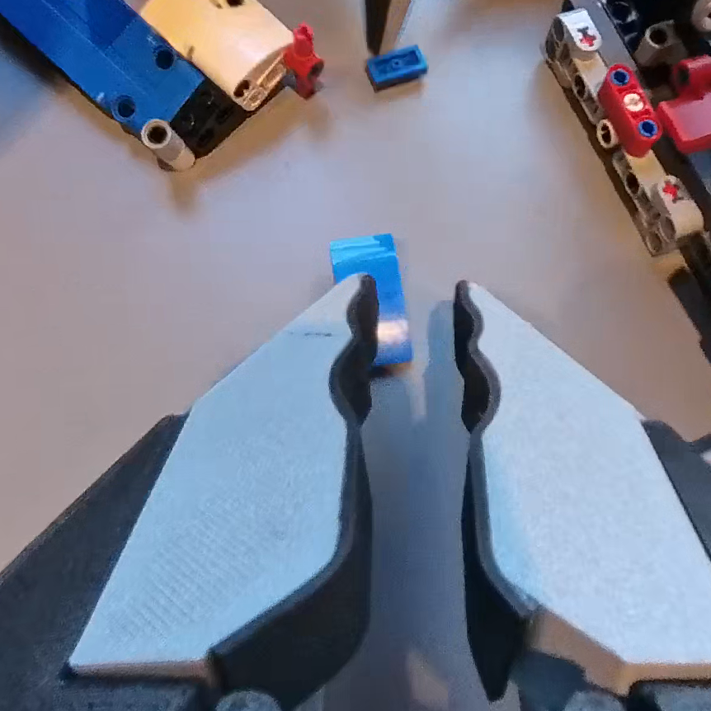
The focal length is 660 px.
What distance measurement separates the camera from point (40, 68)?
0.635 ft

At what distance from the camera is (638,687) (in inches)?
2.39

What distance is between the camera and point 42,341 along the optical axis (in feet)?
0.560

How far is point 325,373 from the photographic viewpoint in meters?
0.105

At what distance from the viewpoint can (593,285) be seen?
0.560 ft

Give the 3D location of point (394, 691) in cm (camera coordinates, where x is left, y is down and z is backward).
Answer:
(-0.9, 7.3, -14.5)

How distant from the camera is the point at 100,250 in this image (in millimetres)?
177

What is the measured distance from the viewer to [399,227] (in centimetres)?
17.7

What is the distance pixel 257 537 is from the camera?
0.078 metres

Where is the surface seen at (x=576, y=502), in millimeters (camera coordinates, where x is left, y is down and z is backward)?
(-28, 18, -80)

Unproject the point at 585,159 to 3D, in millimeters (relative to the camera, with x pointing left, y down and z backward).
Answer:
(-66, -55, -182)

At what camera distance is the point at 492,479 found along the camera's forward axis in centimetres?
8.5
